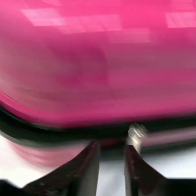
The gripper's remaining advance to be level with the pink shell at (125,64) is 0.035m.
